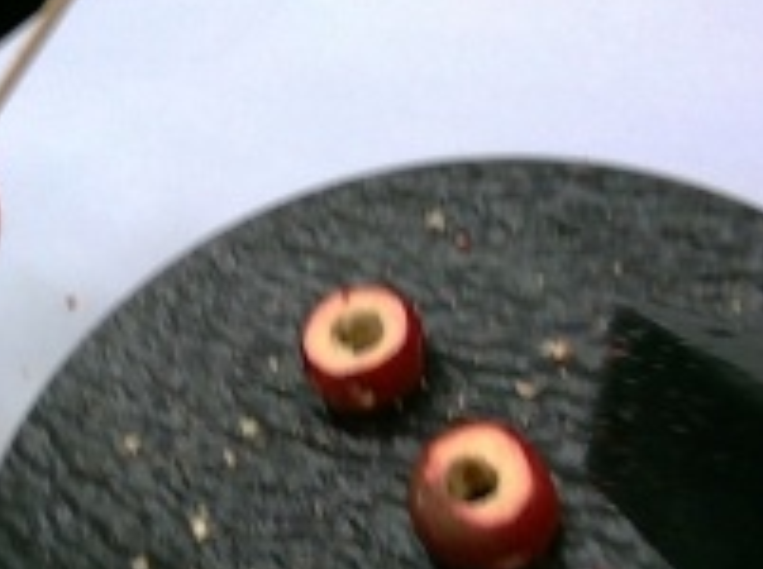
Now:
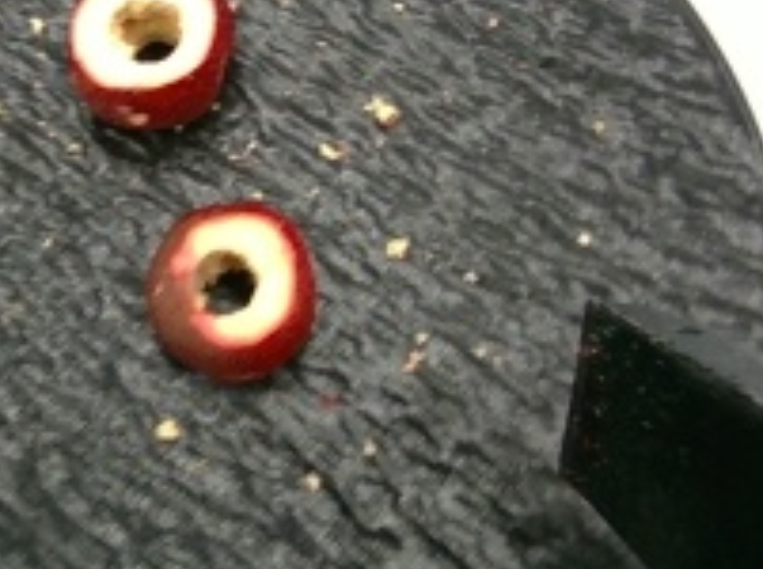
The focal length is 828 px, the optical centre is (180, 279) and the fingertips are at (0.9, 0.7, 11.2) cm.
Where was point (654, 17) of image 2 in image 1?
[741, 227]
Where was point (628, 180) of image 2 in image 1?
out of view
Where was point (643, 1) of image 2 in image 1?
[728, 221]
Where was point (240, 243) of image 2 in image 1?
[475, 444]
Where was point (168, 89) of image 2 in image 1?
[385, 366]
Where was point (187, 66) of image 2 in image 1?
[395, 345]
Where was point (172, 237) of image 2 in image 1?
[419, 457]
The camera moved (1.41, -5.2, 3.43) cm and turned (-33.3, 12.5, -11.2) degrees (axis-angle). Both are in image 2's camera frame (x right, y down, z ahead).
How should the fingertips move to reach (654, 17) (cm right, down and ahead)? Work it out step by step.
In image 1: (741, 227)
Lens distortion: small
Corrected for the turn = (741, 227) rotated by (33.3, -12.5, 11.2) degrees = (627, -181)
Parallax in y = -181 − 17 = -198 px
Pixels from centre = -181 − 279 = -460 px
Depth = (focal length × move down − pixels from centre × move ahead) ÷ parallax = (828 × (-5.2) − (-460) × 3.43) ÷ (-198) = (-4305.6 − (-1577.8)) ÷ (-198) = -2727.8 ÷ (-198) = 13.8 cm
Right of the camera = (x − centre x) × depth ÷ focal length = (654 − 180) × 13.8 ÷ 828 = 7.9 cm
Down from the camera = (y − centre y) × depth ÷ focal length = (17 − 279) × 13.8 ÷ 828 = -4.4 cm
Offset = (right, down, depth) − fingertips = (7.9, -4.4, 13.8) − (0.9, 0.7, 11.2) = (7.0, -5.1, 2.6) cm
Between the fingers? no
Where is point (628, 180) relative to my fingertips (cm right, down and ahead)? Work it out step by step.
In image 1: out of view, so can't triangulate
Estimated depth ≈ 13.8 cm
Right of the camera = (x − centre x) × depth ÷ focal length = (628 − 180) × 13.8 ÷ 828 = 7.5 cm
Down from the camera = (y − centre y) × depth ÷ focal length = (180 − 279) × 13.8 ÷ 828 = -1.7 cm
Offset = (right, down, depth) − fingertips = (7.5, -1.7, 13.8) − (0.9, 0.7, 11.2) = (6.6, -2.4, 2.6) cm
Between the fingers? no
